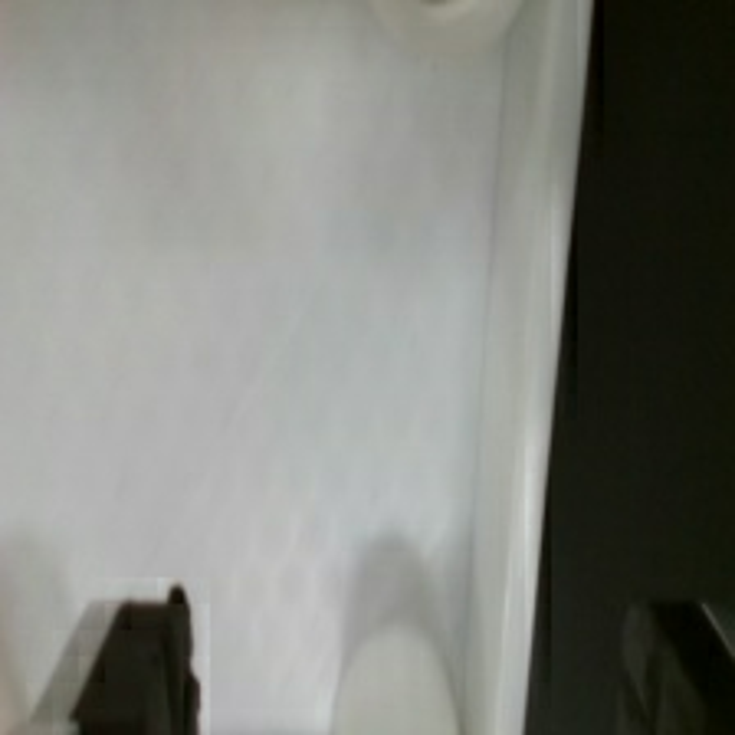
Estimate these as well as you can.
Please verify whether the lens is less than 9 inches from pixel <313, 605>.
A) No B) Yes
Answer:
B
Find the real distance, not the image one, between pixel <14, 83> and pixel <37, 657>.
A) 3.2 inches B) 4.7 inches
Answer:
A
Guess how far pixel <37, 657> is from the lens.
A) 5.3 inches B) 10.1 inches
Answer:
A
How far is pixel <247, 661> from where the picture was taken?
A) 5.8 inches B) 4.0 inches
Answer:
A
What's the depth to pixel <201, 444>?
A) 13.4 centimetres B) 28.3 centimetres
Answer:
A
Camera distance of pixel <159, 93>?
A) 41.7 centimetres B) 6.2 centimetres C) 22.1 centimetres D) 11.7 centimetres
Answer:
D
